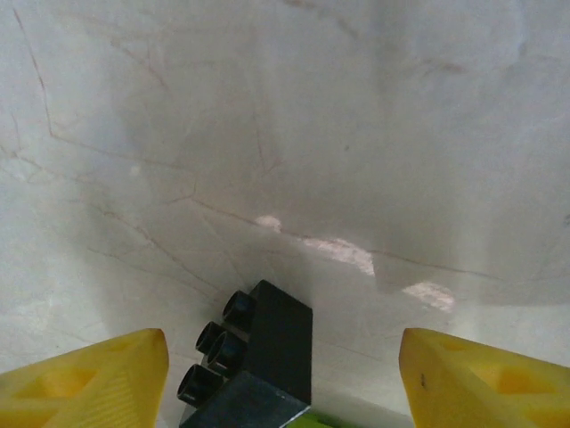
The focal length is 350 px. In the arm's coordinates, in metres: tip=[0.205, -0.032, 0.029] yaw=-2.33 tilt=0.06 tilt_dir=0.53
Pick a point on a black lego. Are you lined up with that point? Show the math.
Black lego: pixel (268, 342)
Going straight down, the gripper lands at: (282, 347)
Offset right in the picture ≈ -0.003 m
Offset up in the picture ≈ 0.006 m
Picture right, in the arm's axes = (cos(yaw), sin(yaw)) = (cos(-2.33), sin(-2.33)) = (-0.688, -0.725)
Picture up, in the arm's axes = (-sin(yaw), cos(yaw)) = (0.725, -0.688)
Move = offset right × picture right + offset up × picture up = -0.003 × (-0.688, -0.725) + 0.006 × (0.725, -0.688) = (0.006, -0.002) m
Goal = tip + move = (0.205, -0.032) + (0.006, -0.002) = (0.211, -0.034) m
Length of the move = √(0.006² + (-0.002)²) = 0.006 m
Lined up (within 0.02 m)? 0.006 < 0.02, so yes
